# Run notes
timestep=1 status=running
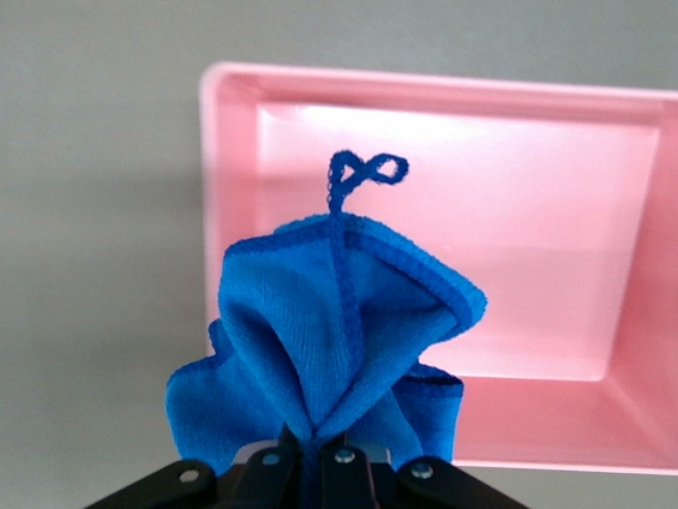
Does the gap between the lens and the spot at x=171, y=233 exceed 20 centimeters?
yes
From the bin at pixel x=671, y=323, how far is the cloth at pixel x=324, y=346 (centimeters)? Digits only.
30.2
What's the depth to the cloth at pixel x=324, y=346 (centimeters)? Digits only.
13.8
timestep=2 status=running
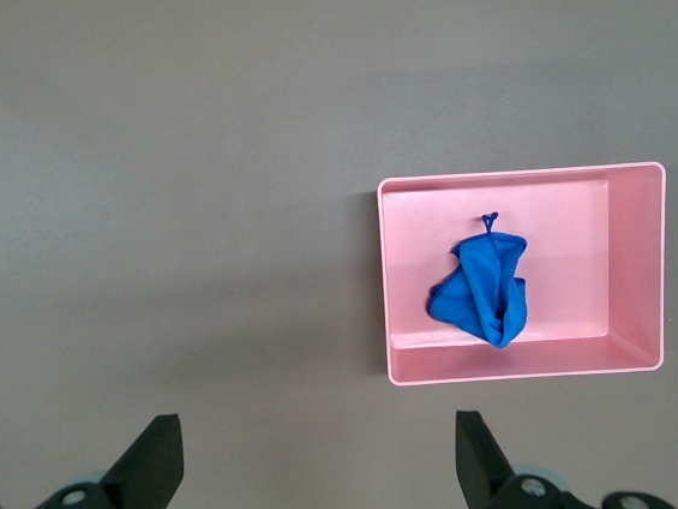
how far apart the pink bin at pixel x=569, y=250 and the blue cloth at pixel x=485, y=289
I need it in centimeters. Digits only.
14.3
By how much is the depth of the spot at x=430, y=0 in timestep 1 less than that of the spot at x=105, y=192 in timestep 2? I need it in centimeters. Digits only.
31.4
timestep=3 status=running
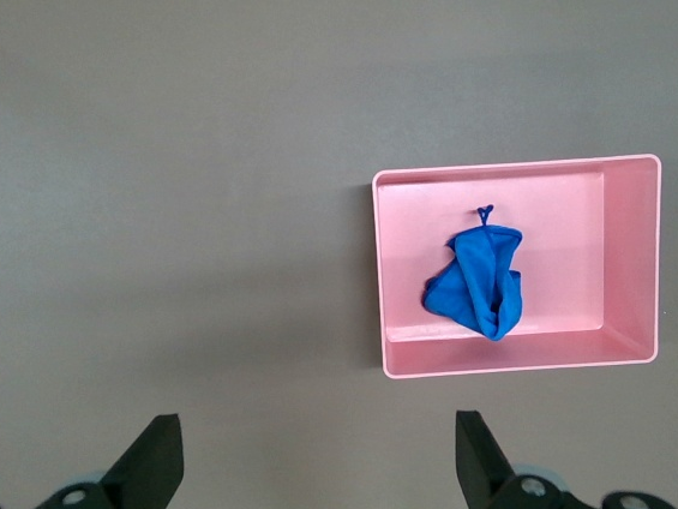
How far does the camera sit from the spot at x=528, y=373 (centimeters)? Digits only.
63.8
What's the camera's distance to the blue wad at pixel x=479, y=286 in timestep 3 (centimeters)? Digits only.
56.6
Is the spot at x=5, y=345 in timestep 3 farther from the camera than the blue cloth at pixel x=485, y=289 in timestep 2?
yes
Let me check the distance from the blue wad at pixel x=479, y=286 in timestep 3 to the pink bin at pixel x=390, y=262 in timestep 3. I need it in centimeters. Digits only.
12.1
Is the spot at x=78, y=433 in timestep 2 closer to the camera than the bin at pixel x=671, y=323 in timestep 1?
no
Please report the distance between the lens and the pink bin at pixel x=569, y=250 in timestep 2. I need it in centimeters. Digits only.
61.1
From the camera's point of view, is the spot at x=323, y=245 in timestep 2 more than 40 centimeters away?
yes
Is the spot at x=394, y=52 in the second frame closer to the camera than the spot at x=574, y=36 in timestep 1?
no
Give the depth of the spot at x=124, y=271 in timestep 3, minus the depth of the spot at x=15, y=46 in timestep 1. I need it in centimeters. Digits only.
30.8
